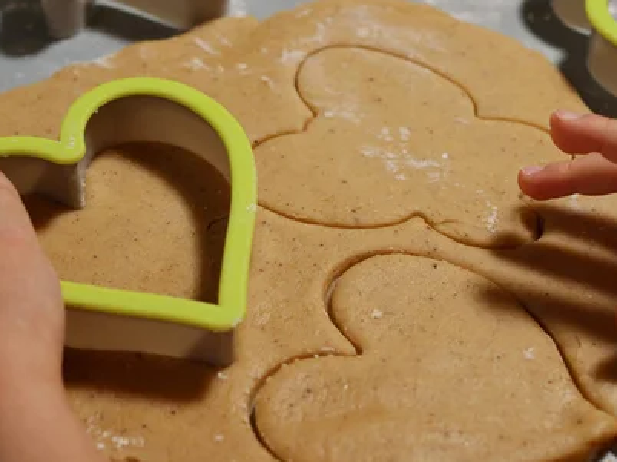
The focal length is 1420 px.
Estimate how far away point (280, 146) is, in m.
0.391
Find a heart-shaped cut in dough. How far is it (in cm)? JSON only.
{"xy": [430, 390], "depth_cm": 34.0}
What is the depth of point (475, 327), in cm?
35.2
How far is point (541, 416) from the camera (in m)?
0.336
